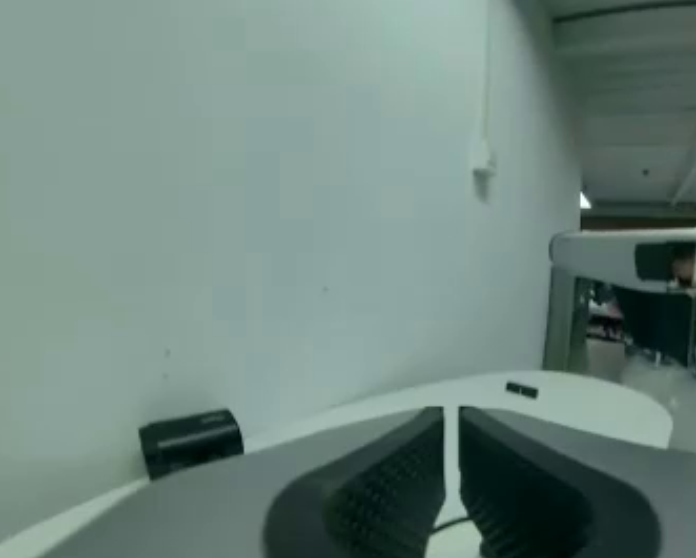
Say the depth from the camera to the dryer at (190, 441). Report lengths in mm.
360 millimeters.
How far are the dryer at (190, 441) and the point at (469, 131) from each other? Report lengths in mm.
921 millimeters.
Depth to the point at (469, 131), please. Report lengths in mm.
800 millimeters.
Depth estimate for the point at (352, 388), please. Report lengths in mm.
619 millimeters.
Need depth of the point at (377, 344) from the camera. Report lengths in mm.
655 millimeters.
